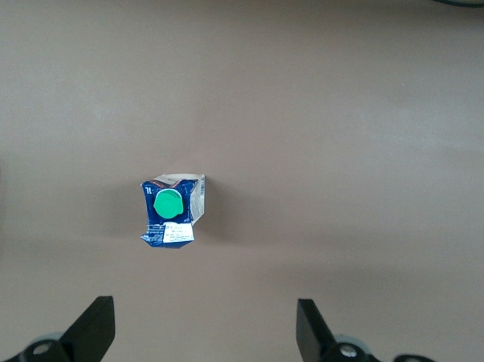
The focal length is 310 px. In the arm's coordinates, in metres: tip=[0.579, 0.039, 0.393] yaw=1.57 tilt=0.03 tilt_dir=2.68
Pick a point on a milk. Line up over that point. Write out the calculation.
Milk: pixel (169, 211)
Going straight down, the gripper lands at: (217, 207)
Offset right in the picture: about -0.051 m
Offset up in the picture: about 0.025 m
Picture right, in the arm's axes = (cos(yaw), sin(yaw)) = (cos(1.57), sin(1.57)) = (0.001, 1.000)
Picture up, in the arm's axes = (-sin(yaw), cos(yaw)) = (-1.000, 0.001)
Move = offset right * picture right + offset up * picture up = -0.051 * (0.001, 1.000) + 0.025 * (-1.000, 0.001) = (-0.025, -0.051) m
Goal = tip + move = (0.579, 0.039) + (-0.025, -0.051) = (0.554, -0.012) m
Distance to move = sqrt((-0.025)^2 + (-0.051)^2) = 0.057 m
Lined up already (within 0.02 m)? 0.057 >= 0.02, so no
